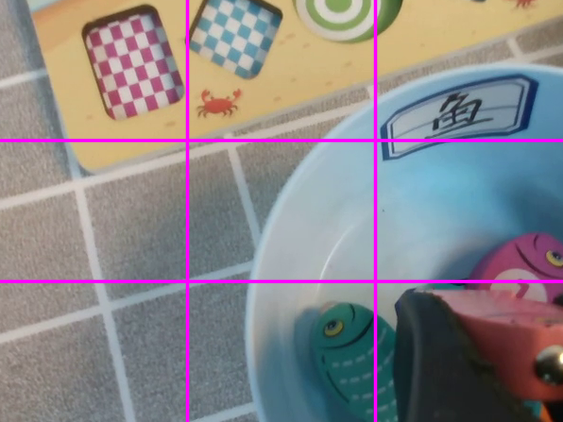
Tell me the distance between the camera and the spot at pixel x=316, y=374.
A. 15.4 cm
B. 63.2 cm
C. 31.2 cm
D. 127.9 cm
A.
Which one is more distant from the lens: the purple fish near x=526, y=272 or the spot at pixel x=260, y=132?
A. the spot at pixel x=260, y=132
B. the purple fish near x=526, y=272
A.
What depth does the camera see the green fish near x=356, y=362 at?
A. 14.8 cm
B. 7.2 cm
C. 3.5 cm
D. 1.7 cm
A.
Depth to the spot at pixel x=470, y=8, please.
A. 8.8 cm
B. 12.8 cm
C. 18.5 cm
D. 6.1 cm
C.
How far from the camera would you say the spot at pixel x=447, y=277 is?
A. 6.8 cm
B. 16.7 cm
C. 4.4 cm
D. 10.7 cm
B.
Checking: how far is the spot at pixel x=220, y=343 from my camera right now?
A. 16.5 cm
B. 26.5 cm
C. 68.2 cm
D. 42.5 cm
A.
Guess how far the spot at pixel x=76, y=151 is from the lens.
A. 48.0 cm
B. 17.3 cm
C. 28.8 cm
B.
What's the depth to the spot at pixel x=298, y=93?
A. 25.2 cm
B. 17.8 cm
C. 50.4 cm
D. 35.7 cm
B.
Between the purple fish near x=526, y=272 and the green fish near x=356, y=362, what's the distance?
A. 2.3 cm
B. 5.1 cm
B.
